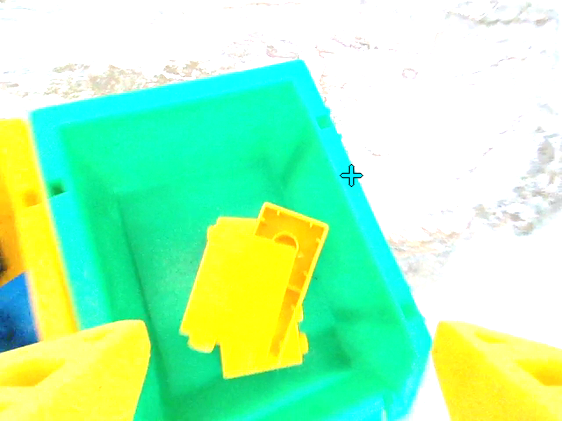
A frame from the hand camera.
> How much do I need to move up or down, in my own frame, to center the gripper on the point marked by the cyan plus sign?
2.0 cm up
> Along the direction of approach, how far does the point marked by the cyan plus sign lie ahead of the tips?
7.5 cm
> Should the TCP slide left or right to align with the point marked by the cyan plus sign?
right
